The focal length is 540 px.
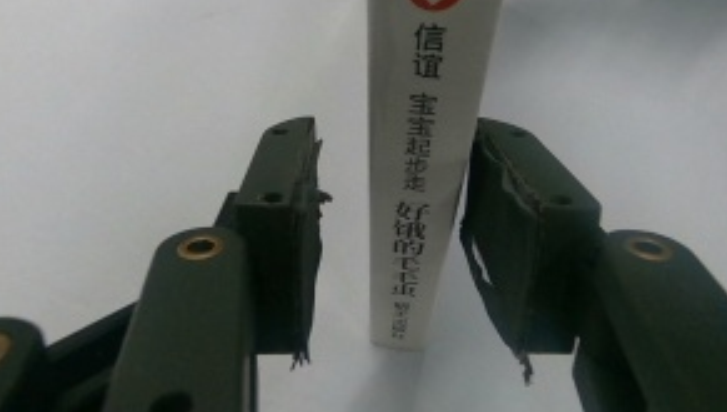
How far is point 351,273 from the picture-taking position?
0.566 feet

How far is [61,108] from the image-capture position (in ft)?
0.699

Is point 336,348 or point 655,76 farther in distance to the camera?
point 655,76

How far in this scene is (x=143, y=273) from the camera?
172mm

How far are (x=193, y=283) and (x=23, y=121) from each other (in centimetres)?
18.6

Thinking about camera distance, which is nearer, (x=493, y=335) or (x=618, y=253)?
(x=618, y=253)

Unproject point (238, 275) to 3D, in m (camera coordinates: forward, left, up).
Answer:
(0.070, 0.016, -0.009)

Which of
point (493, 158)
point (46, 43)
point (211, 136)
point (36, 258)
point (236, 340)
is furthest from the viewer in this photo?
point (46, 43)

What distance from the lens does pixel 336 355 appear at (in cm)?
15.8

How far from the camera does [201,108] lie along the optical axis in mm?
212

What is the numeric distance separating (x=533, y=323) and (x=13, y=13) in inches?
10.87

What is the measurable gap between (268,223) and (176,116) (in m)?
0.150

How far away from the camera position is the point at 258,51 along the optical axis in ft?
0.760

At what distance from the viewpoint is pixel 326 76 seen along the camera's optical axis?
0.222m

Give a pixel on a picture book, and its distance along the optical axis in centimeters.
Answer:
(440, 98), 7.6 centimeters

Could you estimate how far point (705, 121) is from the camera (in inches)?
8.17

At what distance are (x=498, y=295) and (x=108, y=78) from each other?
7.75 inches

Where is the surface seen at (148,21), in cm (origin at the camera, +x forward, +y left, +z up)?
(24.4, 9.9, 8.5)
